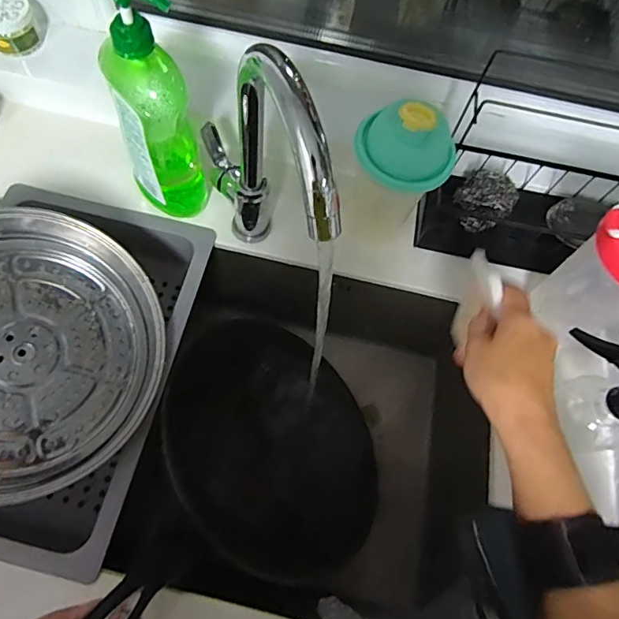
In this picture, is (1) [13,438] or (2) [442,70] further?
(2) [442,70]

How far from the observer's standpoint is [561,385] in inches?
22.59

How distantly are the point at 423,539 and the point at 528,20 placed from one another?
725 millimetres

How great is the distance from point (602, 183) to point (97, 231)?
0.578 m

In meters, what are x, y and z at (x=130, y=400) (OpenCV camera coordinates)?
(-0.194, 0.095, 0.549)

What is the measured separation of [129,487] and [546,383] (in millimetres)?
386

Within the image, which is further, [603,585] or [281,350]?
[281,350]

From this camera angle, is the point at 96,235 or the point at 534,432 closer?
the point at 534,432

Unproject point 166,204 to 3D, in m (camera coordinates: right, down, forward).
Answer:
(-0.170, -0.127, 0.583)

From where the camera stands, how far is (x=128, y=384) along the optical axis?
1.809 ft

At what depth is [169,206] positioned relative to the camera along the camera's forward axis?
0.585 metres

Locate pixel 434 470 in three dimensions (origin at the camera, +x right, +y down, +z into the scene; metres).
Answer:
(0.167, 0.213, 0.724)

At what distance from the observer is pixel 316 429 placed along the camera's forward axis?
2.330 ft

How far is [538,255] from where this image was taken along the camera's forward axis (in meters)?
0.611

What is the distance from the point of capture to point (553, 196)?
24.35 inches

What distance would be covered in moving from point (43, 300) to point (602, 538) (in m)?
0.527

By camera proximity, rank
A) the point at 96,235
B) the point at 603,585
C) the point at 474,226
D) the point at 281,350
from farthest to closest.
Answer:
the point at 281,350, the point at 474,226, the point at 96,235, the point at 603,585

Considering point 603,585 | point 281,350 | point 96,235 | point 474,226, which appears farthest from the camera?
point 281,350

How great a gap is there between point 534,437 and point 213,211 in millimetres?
437

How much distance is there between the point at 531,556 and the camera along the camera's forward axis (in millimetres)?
333

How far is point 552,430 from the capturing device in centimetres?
35.1

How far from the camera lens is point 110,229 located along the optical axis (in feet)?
1.997

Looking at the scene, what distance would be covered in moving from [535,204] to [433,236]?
0.132 meters
